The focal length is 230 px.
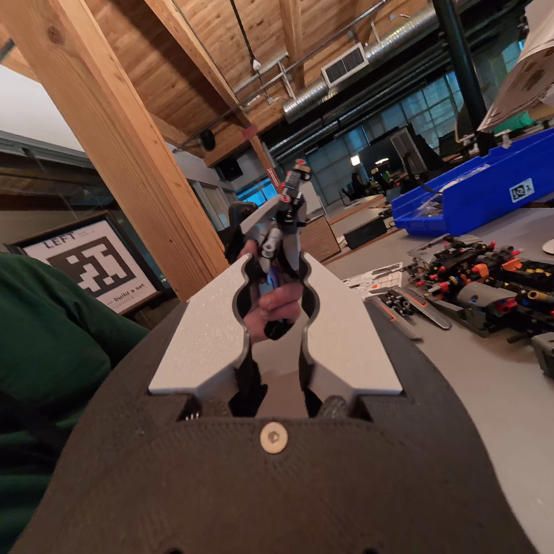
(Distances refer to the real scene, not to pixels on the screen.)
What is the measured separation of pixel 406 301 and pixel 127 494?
357 mm

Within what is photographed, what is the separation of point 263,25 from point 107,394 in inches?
185.69

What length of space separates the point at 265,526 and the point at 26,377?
33.2 centimetres

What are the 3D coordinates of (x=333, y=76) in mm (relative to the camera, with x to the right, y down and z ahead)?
(955, -3411, 3957)

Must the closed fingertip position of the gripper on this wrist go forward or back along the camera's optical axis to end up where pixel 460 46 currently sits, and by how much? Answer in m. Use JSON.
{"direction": "forward", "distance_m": 0.620}

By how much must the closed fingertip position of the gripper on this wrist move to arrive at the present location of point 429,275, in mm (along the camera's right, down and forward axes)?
(218, 13, 180)

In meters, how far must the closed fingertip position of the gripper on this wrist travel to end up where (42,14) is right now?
1.019

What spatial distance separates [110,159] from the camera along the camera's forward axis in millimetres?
693

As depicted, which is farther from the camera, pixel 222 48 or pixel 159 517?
pixel 222 48

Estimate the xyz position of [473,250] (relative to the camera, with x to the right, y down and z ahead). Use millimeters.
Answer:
(259, -34, 306)

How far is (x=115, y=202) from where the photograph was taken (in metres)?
3.098

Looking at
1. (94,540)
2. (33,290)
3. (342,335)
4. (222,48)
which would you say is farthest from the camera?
(222,48)

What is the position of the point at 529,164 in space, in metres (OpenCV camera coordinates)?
(0.464, -0.206, 0.428)

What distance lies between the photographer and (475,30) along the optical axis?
4524 millimetres

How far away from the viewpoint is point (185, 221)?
0.721m

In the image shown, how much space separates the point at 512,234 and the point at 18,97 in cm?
321.3

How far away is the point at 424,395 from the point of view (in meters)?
0.061

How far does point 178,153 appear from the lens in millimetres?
4214

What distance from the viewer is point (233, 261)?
0.290m

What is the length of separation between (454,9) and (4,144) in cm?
277.6

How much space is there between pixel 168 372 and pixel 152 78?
170.78 inches

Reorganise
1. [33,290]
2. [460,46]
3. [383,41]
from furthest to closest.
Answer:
[383,41] > [460,46] > [33,290]

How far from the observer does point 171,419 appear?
0.182ft

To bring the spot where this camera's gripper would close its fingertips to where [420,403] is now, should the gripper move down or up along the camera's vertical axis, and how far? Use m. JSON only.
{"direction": "down", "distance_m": 0.047}

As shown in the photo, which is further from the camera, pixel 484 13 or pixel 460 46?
pixel 484 13

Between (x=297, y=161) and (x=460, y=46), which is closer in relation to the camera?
(x=297, y=161)

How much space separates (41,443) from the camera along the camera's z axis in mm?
216
